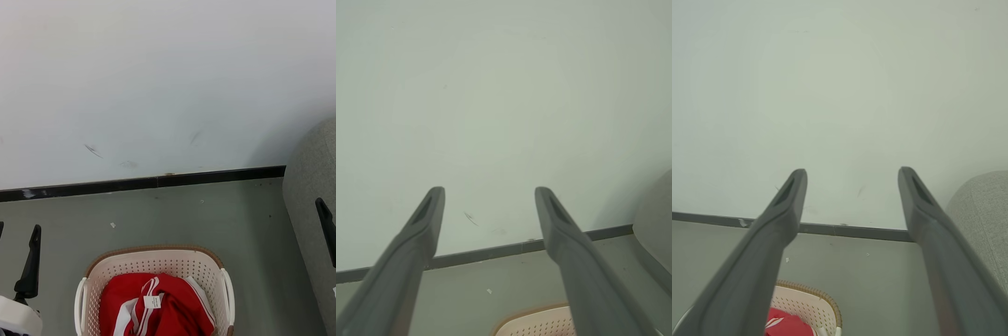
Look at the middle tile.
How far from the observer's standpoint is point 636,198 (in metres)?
0.737

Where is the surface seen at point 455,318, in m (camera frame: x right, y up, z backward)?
(-0.115, -0.356, -0.535)

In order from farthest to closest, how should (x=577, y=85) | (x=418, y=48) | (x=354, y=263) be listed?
(x=354, y=263), (x=577, y=85), (x=418, y=48)

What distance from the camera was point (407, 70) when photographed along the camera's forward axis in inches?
16.46

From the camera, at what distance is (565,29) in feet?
1.448

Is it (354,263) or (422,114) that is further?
(354,263)

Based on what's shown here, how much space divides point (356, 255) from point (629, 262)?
0.791 m

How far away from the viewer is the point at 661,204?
0.567 m

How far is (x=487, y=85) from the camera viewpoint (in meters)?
0.464

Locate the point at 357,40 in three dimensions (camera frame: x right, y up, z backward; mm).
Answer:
(-260, 227, -377)

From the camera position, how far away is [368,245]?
0.607 m

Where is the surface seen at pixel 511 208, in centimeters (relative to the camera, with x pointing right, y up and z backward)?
(2.1, -11.5, -64.9)

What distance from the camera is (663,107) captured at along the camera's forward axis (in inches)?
22.95

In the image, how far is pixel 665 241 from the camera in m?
0.555

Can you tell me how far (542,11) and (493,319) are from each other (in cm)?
67.0

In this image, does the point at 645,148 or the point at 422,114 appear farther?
the point at 645,148

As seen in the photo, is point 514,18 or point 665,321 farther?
point 665,321

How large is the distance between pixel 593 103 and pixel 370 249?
0.697 m

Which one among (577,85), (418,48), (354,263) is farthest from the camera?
(354,263)

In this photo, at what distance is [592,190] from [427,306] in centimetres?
54.0

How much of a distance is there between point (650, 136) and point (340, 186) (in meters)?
0.793

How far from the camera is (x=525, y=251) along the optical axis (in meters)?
0.720

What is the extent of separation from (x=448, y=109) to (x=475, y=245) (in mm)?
425
